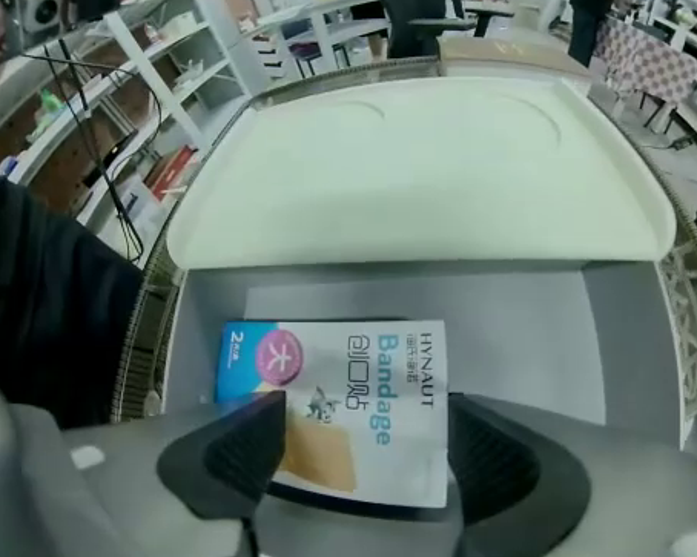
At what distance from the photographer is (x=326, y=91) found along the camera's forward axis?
36.7 centimetres

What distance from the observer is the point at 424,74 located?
315 millimetres

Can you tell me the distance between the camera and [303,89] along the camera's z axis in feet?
1.260

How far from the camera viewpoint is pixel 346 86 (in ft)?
1.171

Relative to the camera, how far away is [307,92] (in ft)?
1.241

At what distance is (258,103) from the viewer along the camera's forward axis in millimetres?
407
